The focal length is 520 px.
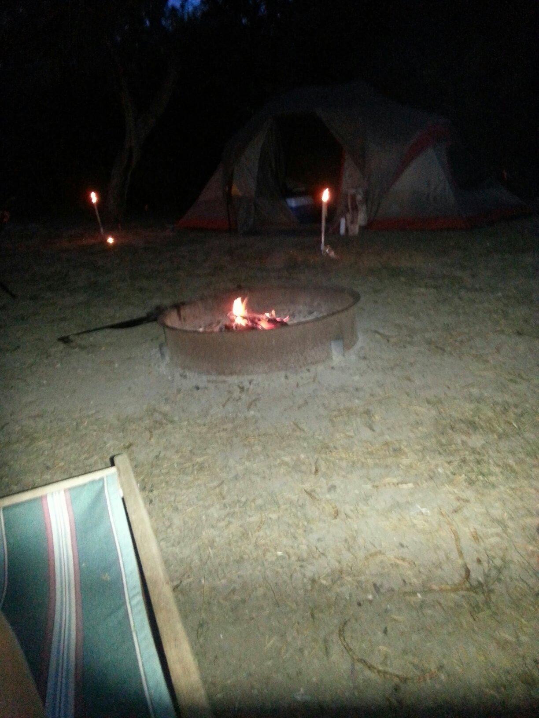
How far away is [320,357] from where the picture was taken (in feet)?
13.8

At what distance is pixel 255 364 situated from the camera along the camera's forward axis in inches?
159

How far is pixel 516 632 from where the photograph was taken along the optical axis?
6.48 feet

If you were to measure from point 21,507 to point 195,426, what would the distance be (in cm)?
125

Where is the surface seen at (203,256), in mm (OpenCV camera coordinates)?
(-1074, -1678, 8539)

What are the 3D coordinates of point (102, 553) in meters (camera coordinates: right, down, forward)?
(-0.72, 0.84, 2.26)

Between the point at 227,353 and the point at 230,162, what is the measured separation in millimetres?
7175

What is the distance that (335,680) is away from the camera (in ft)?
6.12

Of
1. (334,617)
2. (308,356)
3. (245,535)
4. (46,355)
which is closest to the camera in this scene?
(334,617)

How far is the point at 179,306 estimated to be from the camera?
4.59 metres

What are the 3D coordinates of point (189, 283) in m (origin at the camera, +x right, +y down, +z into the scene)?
(-1.06, -0.99, 6.92)

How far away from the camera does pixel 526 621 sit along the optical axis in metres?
2.01

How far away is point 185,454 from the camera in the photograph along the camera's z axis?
323cm

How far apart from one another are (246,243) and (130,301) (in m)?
3.51

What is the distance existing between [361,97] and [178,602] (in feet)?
32.9

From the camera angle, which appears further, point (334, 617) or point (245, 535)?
point (245, 535)

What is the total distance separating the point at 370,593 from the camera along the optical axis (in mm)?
2178

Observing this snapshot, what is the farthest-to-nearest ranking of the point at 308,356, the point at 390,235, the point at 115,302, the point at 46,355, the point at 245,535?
the point at 390,235, the point at 115,302, the point at 46,355, the point at 308,356, the point at 245,535

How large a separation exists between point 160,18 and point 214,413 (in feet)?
40.9

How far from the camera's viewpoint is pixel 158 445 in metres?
3.35

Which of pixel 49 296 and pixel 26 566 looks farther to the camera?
pixel 49 296

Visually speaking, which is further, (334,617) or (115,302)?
(115,302)

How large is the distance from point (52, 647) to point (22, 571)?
0.47 m
